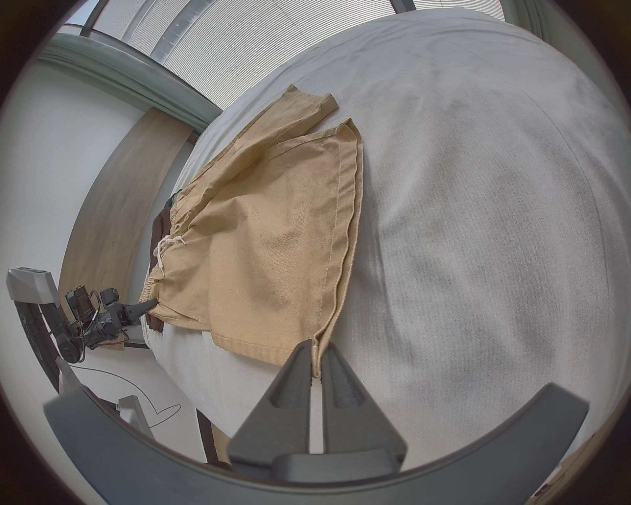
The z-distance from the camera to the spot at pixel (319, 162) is 0.172 m.
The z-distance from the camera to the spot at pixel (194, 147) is 0.902 m.
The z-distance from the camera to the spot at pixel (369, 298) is 0.118 m.
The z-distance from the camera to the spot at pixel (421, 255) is 0.105 m.
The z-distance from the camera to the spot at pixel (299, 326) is 0.136 m.
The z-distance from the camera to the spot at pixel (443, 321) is 0.086 m.
